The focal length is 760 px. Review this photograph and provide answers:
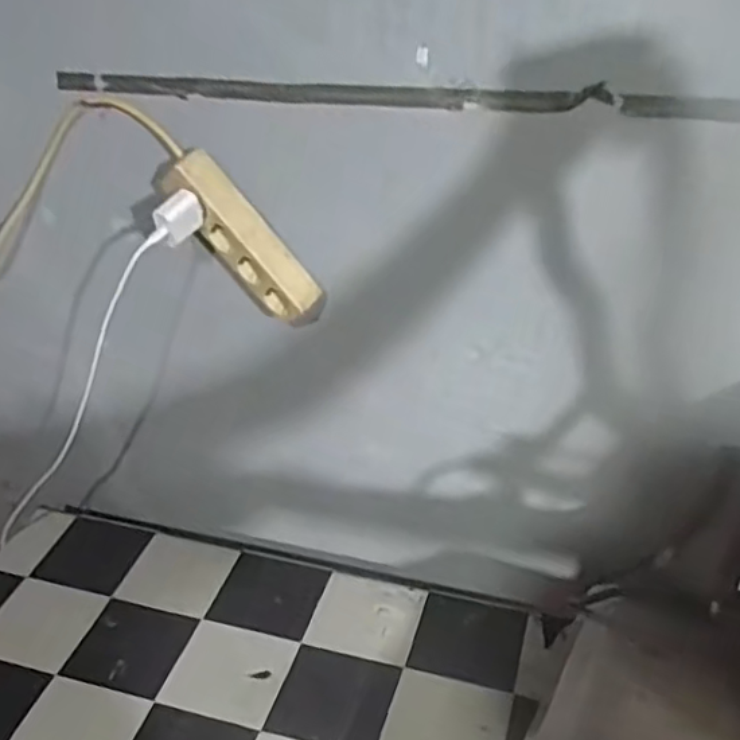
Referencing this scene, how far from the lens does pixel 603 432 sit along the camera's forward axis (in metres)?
0.900

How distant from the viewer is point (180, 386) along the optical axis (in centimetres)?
108.1

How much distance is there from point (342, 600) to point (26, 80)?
1.167 metres

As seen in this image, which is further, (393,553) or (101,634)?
(393,553)

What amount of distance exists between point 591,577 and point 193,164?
2.341 feet

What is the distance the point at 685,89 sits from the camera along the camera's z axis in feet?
2.239

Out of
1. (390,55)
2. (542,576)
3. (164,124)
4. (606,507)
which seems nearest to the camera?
(390,55)

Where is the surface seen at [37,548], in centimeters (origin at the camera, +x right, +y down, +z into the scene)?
(-49.6, 26.7, 111.7)

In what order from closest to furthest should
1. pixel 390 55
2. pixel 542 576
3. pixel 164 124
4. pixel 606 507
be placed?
pixel 390 55, pixel 164 124, pixel 606 507, pixel 542 576

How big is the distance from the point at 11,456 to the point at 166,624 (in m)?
0.697

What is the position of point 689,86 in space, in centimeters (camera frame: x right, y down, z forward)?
(28.0, -24.5, 68.0)

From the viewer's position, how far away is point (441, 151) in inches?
30.27

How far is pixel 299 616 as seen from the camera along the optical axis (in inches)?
39.23

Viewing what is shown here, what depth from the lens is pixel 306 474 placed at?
109.5 centimetres

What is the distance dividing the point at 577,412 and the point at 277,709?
509mm

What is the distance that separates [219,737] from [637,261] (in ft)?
2.306

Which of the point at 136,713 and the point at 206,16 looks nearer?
the point at 206,16

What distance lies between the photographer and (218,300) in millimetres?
971

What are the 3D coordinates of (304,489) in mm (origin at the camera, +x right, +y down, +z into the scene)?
(-96, 178, 1112)

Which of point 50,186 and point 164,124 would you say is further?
point 50,186

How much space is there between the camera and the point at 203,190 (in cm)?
83.5

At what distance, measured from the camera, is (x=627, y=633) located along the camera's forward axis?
0.595m

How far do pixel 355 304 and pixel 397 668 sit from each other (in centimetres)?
45.6
